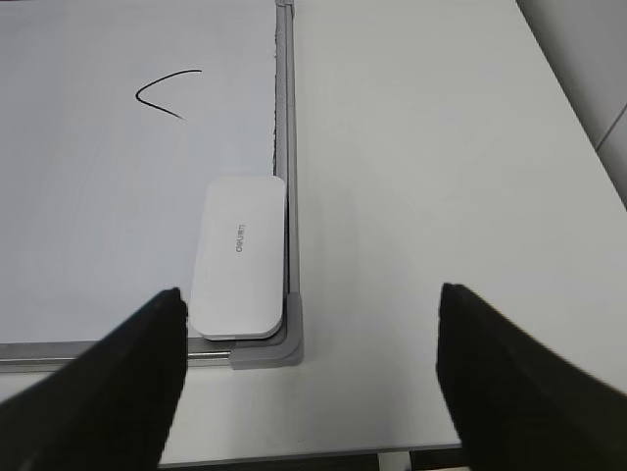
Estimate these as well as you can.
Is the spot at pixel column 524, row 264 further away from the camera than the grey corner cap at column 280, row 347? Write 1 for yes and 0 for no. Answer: 1
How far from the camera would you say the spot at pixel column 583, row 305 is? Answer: 34cm
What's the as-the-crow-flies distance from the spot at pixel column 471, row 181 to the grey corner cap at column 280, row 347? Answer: 22cm
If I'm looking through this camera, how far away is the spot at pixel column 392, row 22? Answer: 54cm
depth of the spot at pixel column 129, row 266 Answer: 36cm
